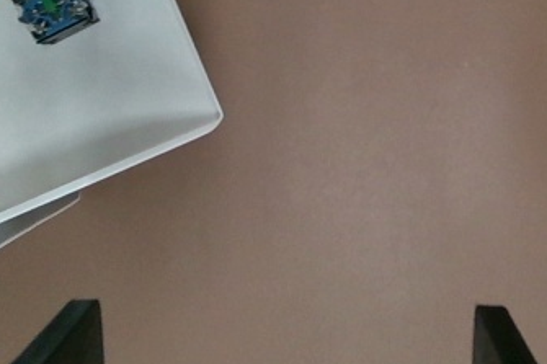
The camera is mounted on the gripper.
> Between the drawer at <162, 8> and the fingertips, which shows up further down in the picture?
The fingertips
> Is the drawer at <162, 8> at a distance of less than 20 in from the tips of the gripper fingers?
Yep
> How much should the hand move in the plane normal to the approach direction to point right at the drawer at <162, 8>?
Left 3.6 in / up 3.3 in
